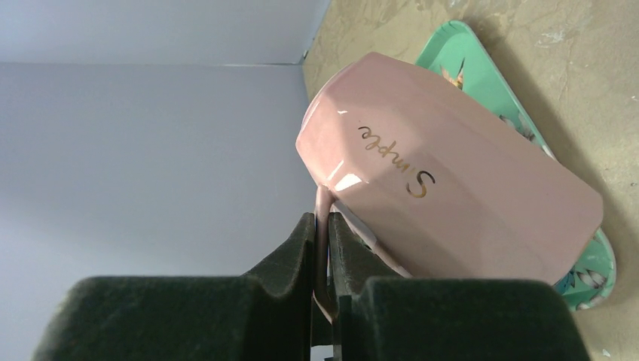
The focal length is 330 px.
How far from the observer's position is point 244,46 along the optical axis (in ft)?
2.660

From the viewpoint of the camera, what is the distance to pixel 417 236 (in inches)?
4.80

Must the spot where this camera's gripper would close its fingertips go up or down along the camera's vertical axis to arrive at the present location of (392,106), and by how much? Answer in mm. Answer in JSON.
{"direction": "up", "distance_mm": 49}

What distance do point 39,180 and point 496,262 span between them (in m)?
0.875

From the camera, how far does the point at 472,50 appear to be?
0.340 metres

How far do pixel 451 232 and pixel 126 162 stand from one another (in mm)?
800

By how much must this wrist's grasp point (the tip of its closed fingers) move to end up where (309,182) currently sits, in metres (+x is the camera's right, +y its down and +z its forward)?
(-0.041, -0.024, 0.705)

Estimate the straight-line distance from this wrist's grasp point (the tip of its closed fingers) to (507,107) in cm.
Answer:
25.5

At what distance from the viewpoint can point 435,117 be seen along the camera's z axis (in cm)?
13.4

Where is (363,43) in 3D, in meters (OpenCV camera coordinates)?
(0.065, -0.245, 0.562)

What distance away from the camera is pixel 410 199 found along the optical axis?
4.86 inches

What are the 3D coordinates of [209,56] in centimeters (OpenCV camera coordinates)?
(-29.2, -32.8, 82.2)

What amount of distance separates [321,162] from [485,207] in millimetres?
67

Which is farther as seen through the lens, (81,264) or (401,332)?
(81,264)

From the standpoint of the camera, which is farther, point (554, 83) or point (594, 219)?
point (554, 83)

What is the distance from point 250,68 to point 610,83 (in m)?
0.808

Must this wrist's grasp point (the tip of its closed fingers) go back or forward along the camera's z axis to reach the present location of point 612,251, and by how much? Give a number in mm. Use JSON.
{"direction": "forward", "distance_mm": 83}

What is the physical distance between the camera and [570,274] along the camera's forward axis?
26.8cm

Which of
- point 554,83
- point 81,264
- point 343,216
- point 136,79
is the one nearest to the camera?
point 343,216

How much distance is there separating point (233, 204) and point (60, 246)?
0.355 m

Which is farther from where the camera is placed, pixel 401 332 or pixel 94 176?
pixel 94 176

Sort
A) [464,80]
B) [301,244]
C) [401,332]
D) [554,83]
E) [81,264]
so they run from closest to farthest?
1. [401,332]
2. [301,244]
3. [554,83]
4. [464,80]
5. [81,264]

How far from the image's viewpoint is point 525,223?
11.7 centimetres

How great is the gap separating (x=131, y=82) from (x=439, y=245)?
2.901 feet

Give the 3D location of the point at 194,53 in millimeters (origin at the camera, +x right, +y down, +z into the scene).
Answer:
(-323, -327, 803)

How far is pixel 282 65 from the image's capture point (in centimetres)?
91.7

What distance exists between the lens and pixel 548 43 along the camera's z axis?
0.272 meters
